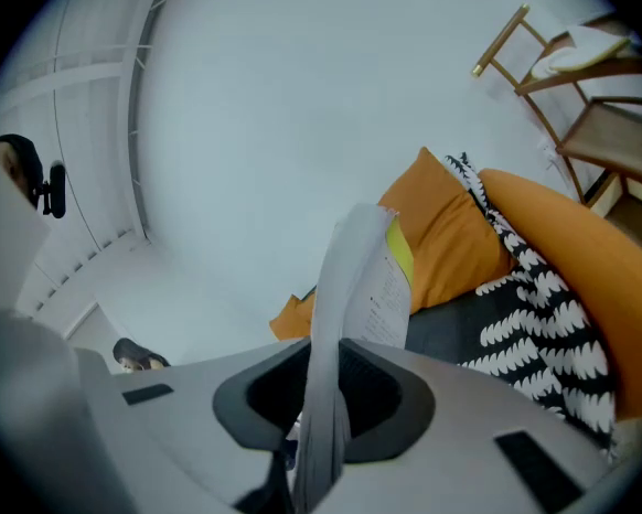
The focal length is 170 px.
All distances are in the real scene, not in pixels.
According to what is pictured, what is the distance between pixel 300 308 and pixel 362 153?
2.657 feet

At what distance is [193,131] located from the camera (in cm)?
69.4

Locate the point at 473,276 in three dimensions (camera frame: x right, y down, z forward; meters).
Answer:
(0.391, 0.050, 0.331)

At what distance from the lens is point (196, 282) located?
5.879 feet

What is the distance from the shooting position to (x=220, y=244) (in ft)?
3.770

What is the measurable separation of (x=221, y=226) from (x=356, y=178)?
939 millimetres

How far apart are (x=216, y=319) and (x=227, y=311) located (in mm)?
161

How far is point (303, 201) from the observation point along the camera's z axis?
28.63 inches

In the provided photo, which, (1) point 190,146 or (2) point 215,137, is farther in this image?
(1) point 190,146

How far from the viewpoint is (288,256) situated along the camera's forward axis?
0.965 metres

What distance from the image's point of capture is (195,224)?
1.133 m

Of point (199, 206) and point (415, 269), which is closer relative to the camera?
point (415, 269)

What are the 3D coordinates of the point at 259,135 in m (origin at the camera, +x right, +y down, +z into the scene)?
(-0.271, -0.532, 0.611)

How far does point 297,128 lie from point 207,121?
55.5cm

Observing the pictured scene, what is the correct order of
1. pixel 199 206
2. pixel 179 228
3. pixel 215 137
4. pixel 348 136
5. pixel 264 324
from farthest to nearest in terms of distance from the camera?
pixel 264 324 > pixel 179 228 > pixel 199 206 > pixel 215 137 > pixel 348 136

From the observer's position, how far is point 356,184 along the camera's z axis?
1.971 feet

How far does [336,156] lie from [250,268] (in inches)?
37.62

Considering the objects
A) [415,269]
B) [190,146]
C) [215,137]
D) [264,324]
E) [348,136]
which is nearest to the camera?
[415,269]

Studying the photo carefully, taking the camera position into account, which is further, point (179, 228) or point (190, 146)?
point (179, 228)

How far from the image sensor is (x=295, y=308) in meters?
0.960

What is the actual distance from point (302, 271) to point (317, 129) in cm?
73.6

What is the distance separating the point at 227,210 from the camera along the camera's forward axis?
0.933 m

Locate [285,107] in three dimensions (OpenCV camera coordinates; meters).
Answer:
(-0.145, -0.582, 0.512)
